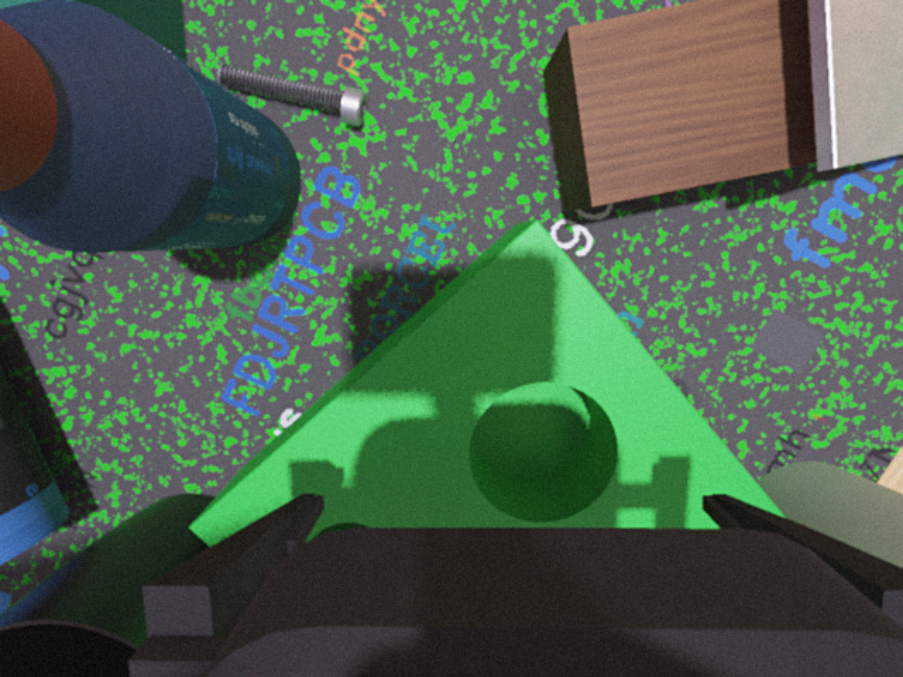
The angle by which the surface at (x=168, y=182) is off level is 62 deg.
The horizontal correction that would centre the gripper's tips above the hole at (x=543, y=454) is 15 mm.
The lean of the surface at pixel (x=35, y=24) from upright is 28 deg.
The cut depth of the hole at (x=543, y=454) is 34 mm.
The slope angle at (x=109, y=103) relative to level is 62 deg.
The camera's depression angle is 79 deg.
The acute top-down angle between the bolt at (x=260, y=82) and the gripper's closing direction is 14 deg.
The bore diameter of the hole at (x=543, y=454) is 48 mm.
